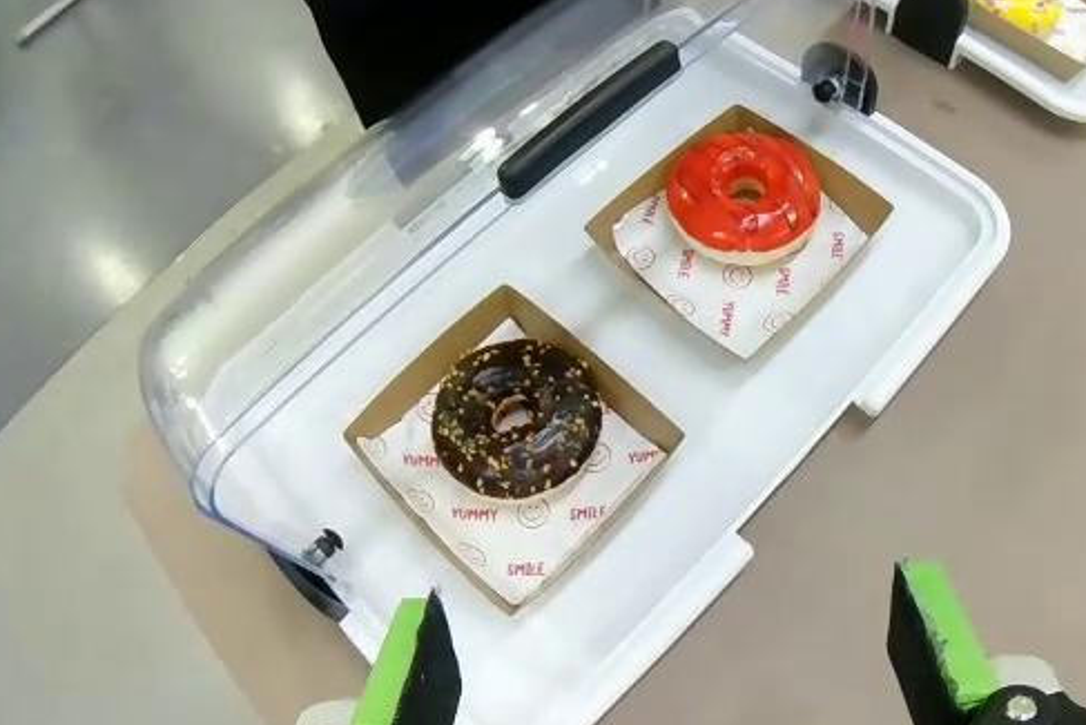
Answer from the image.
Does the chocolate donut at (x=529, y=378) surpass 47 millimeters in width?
yes
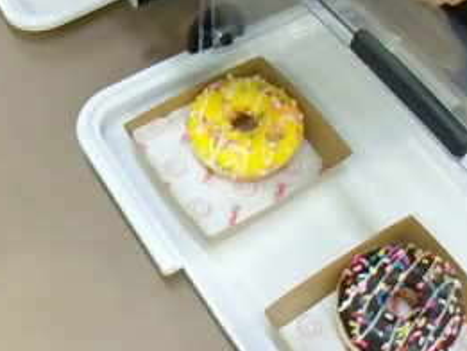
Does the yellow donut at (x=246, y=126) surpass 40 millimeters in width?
yes
